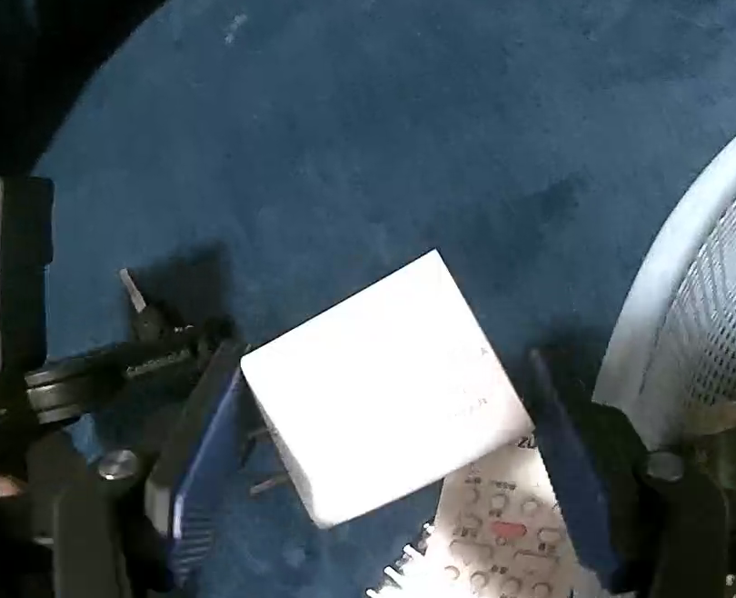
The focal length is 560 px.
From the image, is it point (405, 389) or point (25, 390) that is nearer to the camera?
point (405, 389)

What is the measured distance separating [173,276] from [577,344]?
22.5cm

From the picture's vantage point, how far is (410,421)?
10.6 centimetres

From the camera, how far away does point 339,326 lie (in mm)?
114

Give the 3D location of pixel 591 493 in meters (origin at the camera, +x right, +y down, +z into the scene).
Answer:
(0.033, 0.030, 0.076)

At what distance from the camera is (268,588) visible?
23.4 cm

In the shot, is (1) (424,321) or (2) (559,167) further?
(2) (559,167)

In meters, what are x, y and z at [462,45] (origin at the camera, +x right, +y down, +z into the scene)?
(0.051, -0.134, 0.273)

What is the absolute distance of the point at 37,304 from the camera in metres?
0.19

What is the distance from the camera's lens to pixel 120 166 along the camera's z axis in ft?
1.22

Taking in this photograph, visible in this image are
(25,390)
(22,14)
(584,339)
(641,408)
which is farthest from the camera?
(22,14)

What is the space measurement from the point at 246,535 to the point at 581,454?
0.21 meters

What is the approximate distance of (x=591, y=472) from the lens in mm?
77

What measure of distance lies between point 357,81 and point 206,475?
26.2cm

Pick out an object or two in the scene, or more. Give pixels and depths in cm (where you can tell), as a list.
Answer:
- light blue mesh basket (709, 226)
- white plug adapter (383, 381): 10.9 cm
- key (138, 303): 31.5 cm

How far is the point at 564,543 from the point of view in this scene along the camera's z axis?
173mm

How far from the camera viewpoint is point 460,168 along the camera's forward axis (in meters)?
0.25

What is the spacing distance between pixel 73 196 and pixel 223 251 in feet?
0.59
